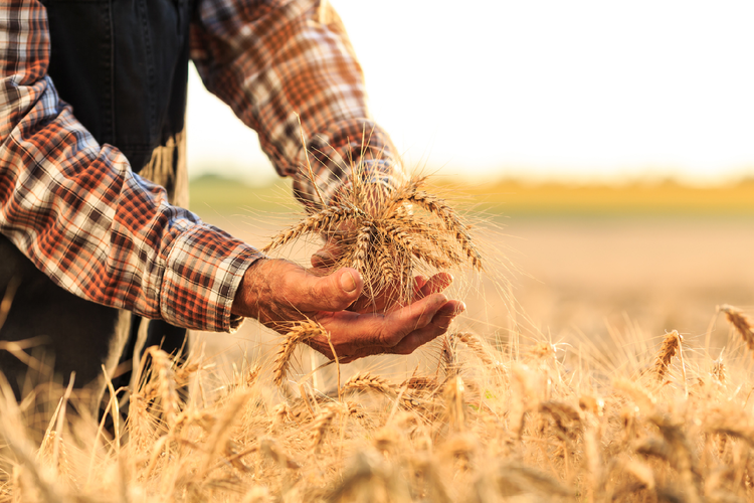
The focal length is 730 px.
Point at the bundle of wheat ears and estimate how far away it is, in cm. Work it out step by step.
Position in the image: (389, 233)
Endpoints: (278, 233), (474, 243)
Size in pixels = sqrt((474 - 278)^2 + (243 - 233)^2) = 196 px
Real size: about 16.1 cm
Distance = focal length * real size / size in pixels = 730 * 16.1 / 196 = 60.0 cm
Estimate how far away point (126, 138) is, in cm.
77.1
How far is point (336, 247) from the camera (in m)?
0.61
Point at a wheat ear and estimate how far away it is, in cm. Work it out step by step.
Position in the image: (313, 224)
Endpoints: (261, 248), (355, 207)
Size in pixels = sqrt((355 - 261)^2 + (248 - 207)^2) = 103 px
Real size: about 8.4 cm
Distance = focal length * real size / size in pixels = 730 * 8.4 / 103 = 59.5 cm
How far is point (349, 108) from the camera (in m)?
0.82
